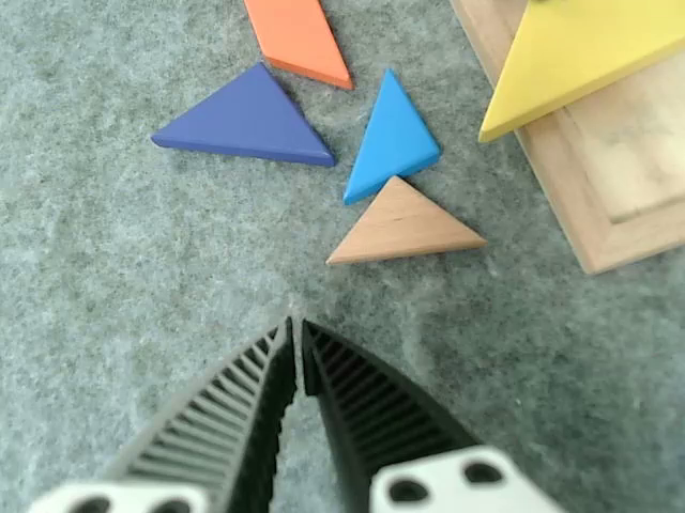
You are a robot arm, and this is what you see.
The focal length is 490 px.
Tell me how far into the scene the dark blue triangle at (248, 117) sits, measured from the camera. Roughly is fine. 16 cm
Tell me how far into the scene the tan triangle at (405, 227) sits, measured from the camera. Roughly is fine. 14 cm
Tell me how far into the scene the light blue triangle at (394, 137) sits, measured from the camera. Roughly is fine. 15 cm
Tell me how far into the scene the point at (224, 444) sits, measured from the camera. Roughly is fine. 9 cm
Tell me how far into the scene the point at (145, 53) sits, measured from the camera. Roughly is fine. 18 cm
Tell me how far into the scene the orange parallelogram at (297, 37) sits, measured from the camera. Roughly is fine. 17 cm
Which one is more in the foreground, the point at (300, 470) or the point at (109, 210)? the point at (300, 470)
